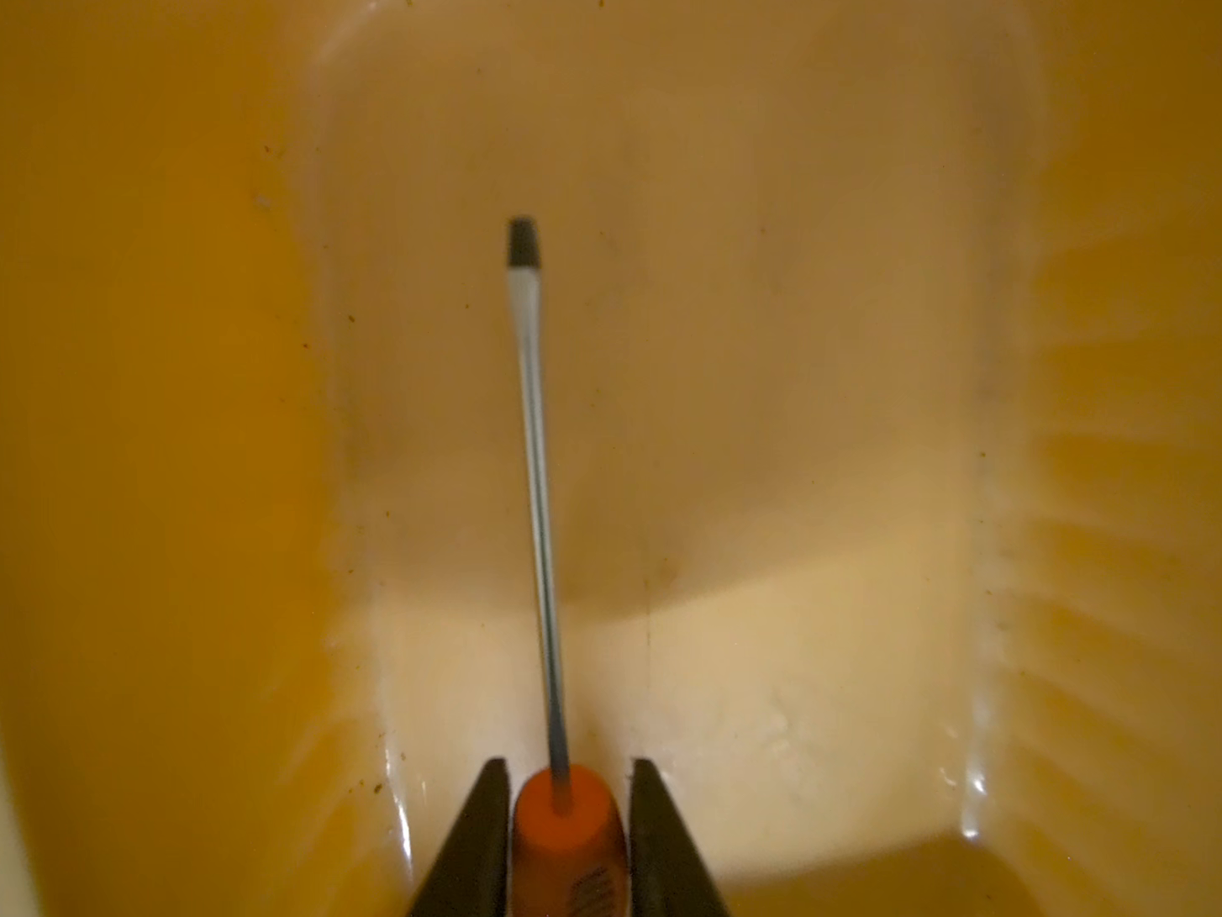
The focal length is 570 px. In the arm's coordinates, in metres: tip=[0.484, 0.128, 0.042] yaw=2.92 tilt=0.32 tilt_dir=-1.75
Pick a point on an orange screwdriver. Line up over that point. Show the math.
Orange screwdriver: pixel (567, 865)
Spot straight below the gripper: (553, 788)
Gap right in the picture ≈ 0.002 m
Gap up in the picture ≈ 0.001 m
Picture right, in the arm's axes = (cos(yaw), sin(yaw)) = (cos(2.92), sin(2.92)) = (-0.976, 0.220)
Picture up, in the arm's axes = (-sin(yaw), cos(yaw)) = (-0.220, -0.976)
Move = gap right · picture right + gap up · picture up = 0.002 · (-0.976, 0.220) + 0.001 · (-0.220, -0.976) = (-0.002, -0.001) m
Goal = tip + move = (0.484, 0.128) + (-0.002, -0.001) = (0.482, 0.127) m
Length of the move = √((-0.002)² + (-0.001)²) = 0.002 m
Already lined up (within 0.02 m)? 0.002 < 0.02, so yes
